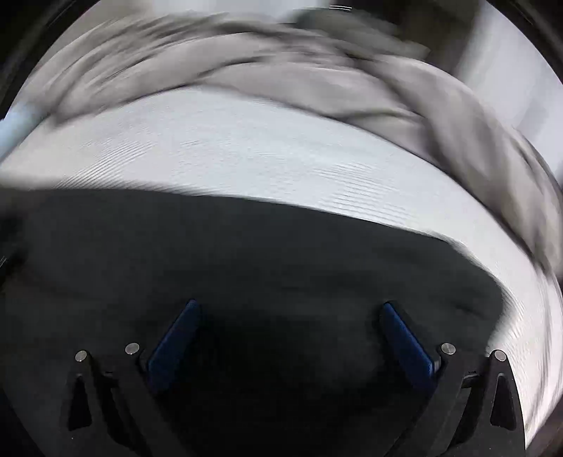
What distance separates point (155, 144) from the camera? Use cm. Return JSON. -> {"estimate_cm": 19.8}
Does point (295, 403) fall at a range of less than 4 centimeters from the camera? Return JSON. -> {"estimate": false}
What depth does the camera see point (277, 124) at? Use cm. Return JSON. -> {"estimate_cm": 27.9}
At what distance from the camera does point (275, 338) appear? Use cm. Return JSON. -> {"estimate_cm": 10.7}
